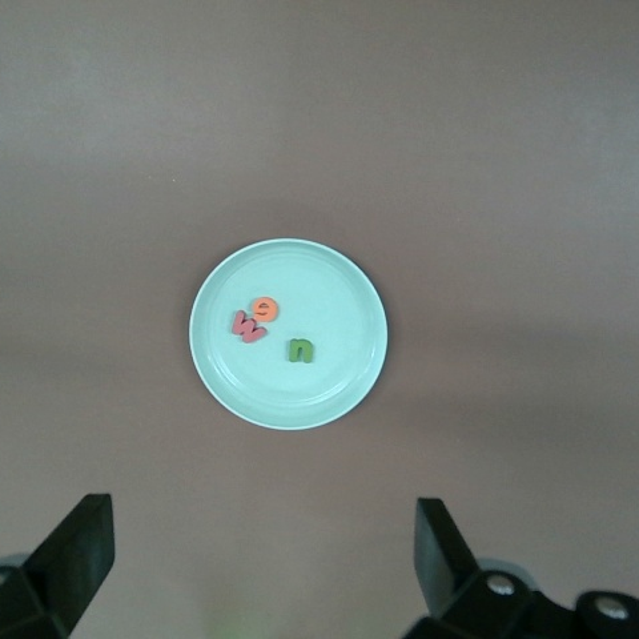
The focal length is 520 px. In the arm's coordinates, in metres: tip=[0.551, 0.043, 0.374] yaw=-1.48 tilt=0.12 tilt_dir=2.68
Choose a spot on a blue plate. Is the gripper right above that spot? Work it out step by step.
Blue plate: pixel (330, 306)
Going straight down, the gripper lands at: (310, 302)
Error right in the image ≈ 0.021 m
Error up in the image ≈ -0.004 m
Image right, in the arm's axes = (cos(yaw), sin(yaw)) = (cos(-1.48), sin(-1.48)) = (0.091, -0.996)
Image up, in the arm's axes = (-sin(yaw), cos(yaw)) = (0.996, 0.091)
Move = error right × image right + error up × image up = 0.021 × (0.091, -0.996) + (-0.004) × (0.996, 0.091) = (-0.002, -0.021) m
Goal = tip + move = (0.551, 0.043) + (-0.002, -0.021) = (0.549, 0.022) m
Distance to move = √((-0.002)² + (-0.021)²) = 0.021 m
Lined up (within 0.02 m)? 0.021 ≥ 0.02, so no
